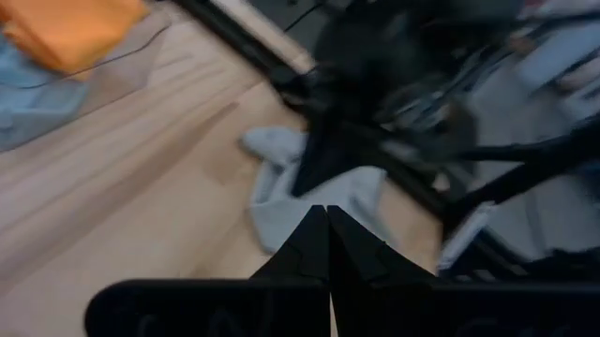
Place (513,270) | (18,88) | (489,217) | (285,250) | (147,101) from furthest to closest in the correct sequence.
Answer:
(513,270), (489,217), (147,101), (18,88), (285,250)

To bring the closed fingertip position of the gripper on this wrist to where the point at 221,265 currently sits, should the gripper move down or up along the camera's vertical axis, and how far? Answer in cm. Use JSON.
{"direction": "down", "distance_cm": 9.5}

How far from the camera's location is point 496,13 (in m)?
0.199

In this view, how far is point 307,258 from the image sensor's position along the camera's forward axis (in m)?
0.068

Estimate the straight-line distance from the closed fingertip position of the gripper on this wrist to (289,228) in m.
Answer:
0.322

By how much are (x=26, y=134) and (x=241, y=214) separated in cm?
25.7

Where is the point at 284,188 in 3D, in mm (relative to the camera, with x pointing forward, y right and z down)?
(439, -26, 25)

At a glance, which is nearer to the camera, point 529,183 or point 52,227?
point 52,227

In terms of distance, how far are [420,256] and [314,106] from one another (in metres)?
0.417

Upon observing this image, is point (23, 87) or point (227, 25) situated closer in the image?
point (23, 87)

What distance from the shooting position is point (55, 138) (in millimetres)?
350

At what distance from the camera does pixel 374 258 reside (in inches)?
2.66

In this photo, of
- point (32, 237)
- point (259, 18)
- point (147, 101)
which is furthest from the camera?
point (259, 18)

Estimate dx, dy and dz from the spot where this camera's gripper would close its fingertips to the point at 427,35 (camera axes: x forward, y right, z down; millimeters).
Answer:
(107, 79, -117)

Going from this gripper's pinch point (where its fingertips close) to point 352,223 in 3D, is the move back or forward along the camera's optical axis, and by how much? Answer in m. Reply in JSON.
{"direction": "back", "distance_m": 0.019}

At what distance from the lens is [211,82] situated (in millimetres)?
537

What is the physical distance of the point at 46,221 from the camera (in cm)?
30.2

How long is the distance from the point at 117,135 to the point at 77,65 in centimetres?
9.3

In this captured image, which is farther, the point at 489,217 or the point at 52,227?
the point at 489,217

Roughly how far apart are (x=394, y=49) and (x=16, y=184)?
382 mm

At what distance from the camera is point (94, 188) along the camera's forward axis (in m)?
0.342

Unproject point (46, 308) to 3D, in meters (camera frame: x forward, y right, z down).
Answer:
(0.267, -0.227, 0.122)

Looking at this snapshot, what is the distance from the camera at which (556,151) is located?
0.482 meters

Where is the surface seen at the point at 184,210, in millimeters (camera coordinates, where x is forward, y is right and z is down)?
(382, -149, 49)

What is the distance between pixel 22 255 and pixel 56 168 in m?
0.099

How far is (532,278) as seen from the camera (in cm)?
62.6

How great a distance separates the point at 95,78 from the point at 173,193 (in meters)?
0.205
